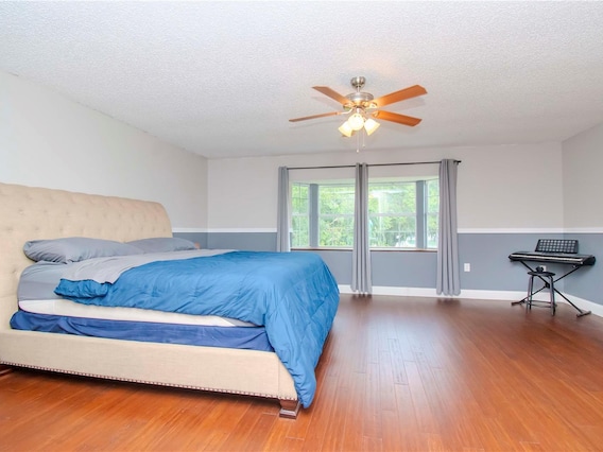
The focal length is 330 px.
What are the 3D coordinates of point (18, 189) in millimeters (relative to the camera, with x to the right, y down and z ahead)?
(-2158, -279, 2531)

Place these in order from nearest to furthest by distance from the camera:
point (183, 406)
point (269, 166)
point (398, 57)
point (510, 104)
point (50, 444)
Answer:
1. point (50, 444)
2. point (183, 406)
3. point (398, 57)
4. point (510, 104)
5. point (269, 166)

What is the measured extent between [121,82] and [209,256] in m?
1.65

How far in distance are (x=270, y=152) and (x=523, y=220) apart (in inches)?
152

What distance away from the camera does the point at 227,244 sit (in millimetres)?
5623

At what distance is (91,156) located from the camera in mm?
3341

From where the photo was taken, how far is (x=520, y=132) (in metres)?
4.07

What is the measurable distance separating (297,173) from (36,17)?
12.4 feet

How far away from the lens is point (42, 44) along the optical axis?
2.18 metres

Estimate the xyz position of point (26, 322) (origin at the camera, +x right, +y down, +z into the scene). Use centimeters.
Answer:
(-191, 67, 230)

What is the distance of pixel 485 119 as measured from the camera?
361cm

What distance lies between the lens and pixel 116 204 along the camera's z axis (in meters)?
3.45

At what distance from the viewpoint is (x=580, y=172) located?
4125 millimetres

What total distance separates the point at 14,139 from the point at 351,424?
126 inches

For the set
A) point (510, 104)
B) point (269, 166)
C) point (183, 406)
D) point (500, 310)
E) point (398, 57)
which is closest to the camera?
point (183, 406)

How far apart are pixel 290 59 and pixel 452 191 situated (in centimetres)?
340

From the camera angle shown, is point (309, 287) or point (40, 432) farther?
point (309, 287)

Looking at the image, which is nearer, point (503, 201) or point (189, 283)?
point (189, 283)

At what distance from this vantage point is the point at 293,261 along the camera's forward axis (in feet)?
9.16

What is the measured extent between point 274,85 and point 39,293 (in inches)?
92.0

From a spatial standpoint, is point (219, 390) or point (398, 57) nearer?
point (219, 390)

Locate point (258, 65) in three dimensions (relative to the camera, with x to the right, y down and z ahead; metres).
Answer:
(-0.32, -1.20, 2.44)

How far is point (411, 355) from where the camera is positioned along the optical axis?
262 centimetres
